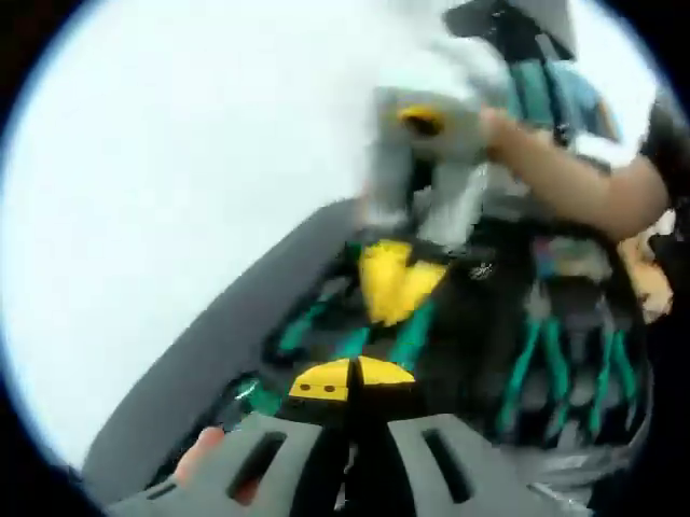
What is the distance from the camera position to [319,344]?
0.203m

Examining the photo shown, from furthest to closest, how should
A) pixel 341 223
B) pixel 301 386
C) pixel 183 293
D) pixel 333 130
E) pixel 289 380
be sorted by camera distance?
pixel 333 130 > pixel 341 223 > pixel 183 293 > pixel 289 380 > pixel 301 386

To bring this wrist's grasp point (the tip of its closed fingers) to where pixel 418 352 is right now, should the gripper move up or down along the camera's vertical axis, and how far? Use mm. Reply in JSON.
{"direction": "down", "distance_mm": 24}

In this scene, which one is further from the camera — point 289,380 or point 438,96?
point 289,380

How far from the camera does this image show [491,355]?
135mm

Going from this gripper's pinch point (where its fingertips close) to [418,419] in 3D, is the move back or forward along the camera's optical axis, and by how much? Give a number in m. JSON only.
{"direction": "back", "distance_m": 0.069}

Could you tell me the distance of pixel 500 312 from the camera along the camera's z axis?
0.161m

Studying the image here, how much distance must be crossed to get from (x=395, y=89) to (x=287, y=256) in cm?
35.5

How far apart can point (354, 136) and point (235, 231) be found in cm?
50.5

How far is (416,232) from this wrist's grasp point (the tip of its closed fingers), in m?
0.090

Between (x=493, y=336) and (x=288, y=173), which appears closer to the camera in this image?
(x=493, y=336)

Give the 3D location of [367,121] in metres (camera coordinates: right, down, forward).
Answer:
(0.067, -0.508, 0.737)

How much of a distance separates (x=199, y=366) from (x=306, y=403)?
27.2 cm

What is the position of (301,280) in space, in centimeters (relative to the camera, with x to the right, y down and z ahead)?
(-7.0, 3.2, 32.9)

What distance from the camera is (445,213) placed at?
14.2cm

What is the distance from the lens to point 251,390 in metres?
0.171

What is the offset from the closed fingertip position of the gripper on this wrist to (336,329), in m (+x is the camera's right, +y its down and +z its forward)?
(-0.009, 0.018, 0.089)

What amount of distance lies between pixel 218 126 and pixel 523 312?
0.562 m

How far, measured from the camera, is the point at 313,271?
1.115ft

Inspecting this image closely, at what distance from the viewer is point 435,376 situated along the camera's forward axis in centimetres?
14.2

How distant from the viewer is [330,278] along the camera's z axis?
28.5cm

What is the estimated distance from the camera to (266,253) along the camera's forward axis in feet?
1.549

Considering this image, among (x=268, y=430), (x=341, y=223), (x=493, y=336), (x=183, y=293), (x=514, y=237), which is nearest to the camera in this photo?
(x=268, y=430)

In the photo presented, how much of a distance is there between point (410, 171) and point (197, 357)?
0.347 metres

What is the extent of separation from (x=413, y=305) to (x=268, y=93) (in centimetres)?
57.0

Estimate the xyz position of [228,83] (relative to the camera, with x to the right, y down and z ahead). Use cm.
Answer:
(-26.6, -38.4, 33.7)

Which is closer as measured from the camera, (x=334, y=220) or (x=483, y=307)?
(x=483, y=307)
